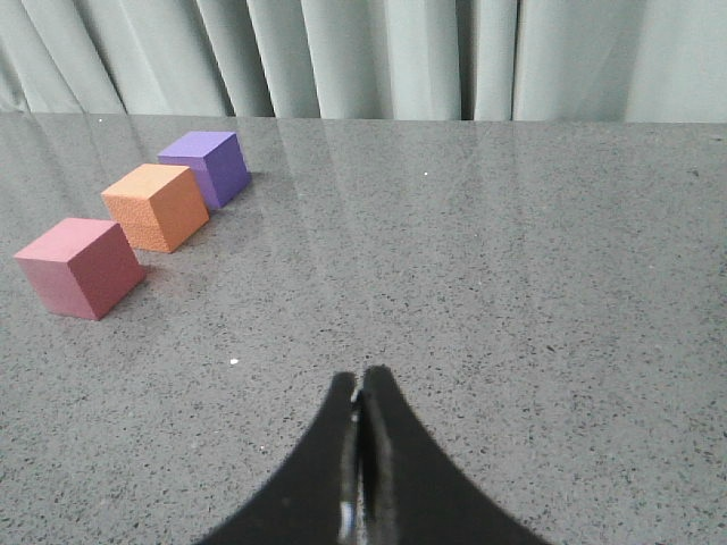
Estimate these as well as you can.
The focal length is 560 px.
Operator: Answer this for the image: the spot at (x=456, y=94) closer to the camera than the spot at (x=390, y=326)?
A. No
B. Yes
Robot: A. No
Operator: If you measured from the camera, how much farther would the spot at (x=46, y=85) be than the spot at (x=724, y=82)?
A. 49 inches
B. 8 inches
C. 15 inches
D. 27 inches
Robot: C. 15 inches
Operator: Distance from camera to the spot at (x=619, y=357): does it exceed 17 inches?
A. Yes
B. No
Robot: B. No
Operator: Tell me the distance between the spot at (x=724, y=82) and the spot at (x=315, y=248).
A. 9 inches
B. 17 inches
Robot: B. 17 inches
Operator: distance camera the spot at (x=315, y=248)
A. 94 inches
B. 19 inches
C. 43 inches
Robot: B. 19 inches
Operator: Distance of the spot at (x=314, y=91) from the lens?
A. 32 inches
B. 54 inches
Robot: A. 32 inches
